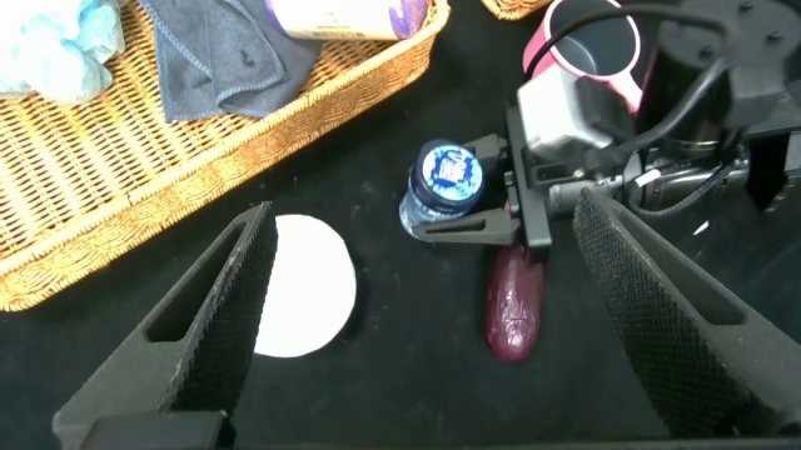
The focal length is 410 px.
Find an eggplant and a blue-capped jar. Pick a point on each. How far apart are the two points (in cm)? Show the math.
Eggplant: pixel (518, 275), depth ≈ 29.8 cm
Blue-capped jar: pixel (446, 176), depth ≈ 26.4 cm
Offset in the image plane ≈ 9.0 cm
Depth offset = 29.8 - 26.4 = 3.4 cm
Total distance = √(offset in the image plane² + depth offset²) = √(9.0² + 3.4²) = 9.6 cm
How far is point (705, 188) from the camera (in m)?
0.245
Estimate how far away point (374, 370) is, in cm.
30.6
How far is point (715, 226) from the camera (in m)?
0.375
